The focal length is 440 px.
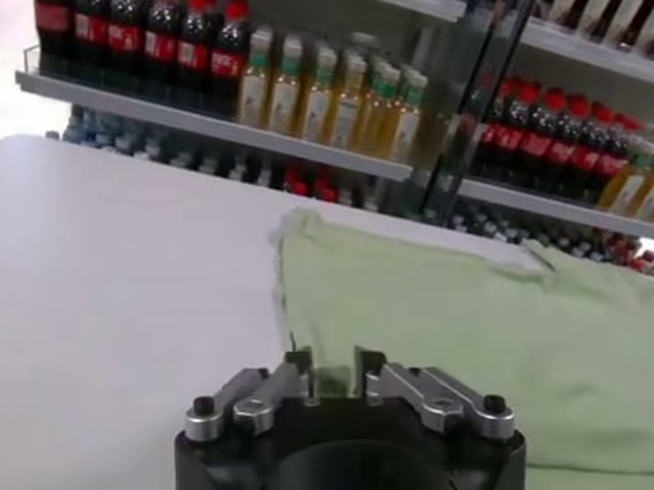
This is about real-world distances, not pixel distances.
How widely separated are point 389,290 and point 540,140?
86.0 cm

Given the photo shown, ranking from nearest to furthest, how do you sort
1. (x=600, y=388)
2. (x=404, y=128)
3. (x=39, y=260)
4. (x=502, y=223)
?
(x=39, y=260) → (x=600, y=388) → (x=404, y=128) → (x=502, y=223)

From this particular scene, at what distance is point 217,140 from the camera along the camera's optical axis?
1.19 meters

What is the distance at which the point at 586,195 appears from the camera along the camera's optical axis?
115.2 centimetres

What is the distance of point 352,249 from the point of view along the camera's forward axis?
44.0 centimetres

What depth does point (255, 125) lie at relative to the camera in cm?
97.9

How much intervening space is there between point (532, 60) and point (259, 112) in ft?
2.69

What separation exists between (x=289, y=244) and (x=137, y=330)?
0.17 m

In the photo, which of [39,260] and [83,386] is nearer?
[83,386]

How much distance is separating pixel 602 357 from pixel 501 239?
2.620 ft

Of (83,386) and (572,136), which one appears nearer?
(83,386)

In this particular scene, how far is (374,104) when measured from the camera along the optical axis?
39.16 inches

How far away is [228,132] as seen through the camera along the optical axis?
956 millimetres

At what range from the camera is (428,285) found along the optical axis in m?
0.42

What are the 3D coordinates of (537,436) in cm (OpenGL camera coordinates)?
(13.3, -12.1, -27.8)

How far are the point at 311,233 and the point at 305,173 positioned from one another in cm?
73.9

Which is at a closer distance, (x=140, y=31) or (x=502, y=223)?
(x=140, y=31)

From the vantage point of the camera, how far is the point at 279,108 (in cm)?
96.9

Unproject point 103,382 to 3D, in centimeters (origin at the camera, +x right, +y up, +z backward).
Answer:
(-12.1, -7.4, -23.0)

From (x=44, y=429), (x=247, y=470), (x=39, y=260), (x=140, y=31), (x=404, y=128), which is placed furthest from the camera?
(x=404, y=128)

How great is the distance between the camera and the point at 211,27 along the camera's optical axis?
35.22 inches

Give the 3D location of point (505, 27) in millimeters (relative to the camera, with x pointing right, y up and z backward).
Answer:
(335, 409, -833)

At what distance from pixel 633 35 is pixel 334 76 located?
686 mm
